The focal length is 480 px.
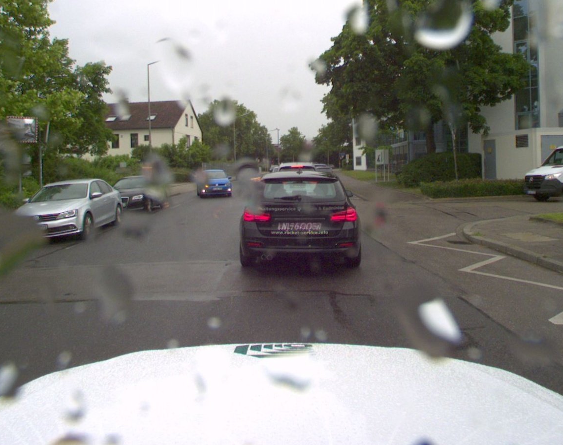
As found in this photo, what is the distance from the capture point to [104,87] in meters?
27.2

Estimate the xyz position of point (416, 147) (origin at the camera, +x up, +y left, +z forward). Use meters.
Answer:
(6.53, -11.59, 41.25)

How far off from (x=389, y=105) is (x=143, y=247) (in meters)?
20.0

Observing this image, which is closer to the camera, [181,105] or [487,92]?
[487,92]

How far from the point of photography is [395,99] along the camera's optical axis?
2619 cm

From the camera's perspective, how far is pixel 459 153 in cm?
2774

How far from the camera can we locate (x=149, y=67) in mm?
30770

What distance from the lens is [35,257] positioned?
8.95m

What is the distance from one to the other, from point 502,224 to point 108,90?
23165mm

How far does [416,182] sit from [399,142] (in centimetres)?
1976

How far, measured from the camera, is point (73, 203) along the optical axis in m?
11.0

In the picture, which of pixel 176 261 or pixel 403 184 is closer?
pixel 176 261

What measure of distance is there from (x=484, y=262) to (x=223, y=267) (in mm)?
4230

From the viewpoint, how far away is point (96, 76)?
85.3 feet

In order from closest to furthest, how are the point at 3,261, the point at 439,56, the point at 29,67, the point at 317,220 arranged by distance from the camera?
1. the point at 317,220
2. the point at 3,261
3. the point at 29,67
4. the point at 439,56

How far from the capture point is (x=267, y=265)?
21.0 ft

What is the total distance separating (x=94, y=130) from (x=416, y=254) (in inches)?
990

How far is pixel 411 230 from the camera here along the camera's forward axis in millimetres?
11558

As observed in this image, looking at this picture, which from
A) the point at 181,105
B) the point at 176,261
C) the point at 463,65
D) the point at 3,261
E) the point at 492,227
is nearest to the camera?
the point at 176,261

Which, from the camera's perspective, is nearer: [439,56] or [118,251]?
[118,251]

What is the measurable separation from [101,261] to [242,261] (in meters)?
2.95

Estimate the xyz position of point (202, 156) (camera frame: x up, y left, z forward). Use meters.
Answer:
(7.44, 8.97, 52.58)

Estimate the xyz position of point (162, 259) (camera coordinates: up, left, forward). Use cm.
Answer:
(-58, 202, 812)
